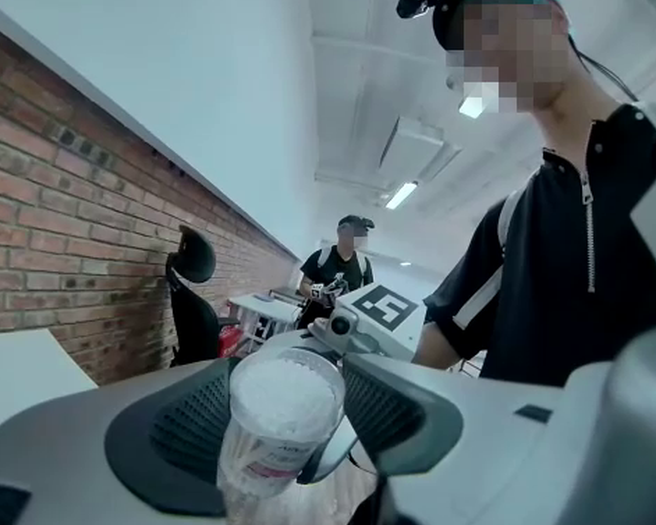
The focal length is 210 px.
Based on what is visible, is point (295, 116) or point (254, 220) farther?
point (295, 116)

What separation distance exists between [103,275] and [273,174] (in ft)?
4.505

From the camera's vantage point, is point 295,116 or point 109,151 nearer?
point 109,151

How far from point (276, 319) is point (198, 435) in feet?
5.886

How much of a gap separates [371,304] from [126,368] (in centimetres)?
113.8

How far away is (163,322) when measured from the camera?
0.879 m

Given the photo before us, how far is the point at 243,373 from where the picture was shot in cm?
8.8

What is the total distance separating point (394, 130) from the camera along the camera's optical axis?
2035 millimetres

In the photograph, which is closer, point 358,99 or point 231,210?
point 231,210

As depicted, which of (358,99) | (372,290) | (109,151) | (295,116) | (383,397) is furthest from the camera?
(358,99)

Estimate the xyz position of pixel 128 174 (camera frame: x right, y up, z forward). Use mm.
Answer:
(-668, 305, 486)

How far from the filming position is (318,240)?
5138mm

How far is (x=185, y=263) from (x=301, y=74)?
1.816 meters

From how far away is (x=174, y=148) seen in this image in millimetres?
529

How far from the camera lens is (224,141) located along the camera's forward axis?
31.33 inches

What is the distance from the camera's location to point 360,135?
2752mm

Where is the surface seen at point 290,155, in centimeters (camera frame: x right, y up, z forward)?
(-33.0, 102.4, 183.7)

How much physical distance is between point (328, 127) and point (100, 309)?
10.106ft

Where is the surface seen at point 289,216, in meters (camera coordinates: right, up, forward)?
(-0.472, 0.572, 2.526)

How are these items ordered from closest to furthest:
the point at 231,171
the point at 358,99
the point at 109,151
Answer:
1. the point at 109,151
2. the point at 231,171
3. the point at 358,99

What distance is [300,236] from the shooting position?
369.5 cm

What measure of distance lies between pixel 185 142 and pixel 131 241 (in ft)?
1.418

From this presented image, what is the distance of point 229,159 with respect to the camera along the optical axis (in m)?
0.882
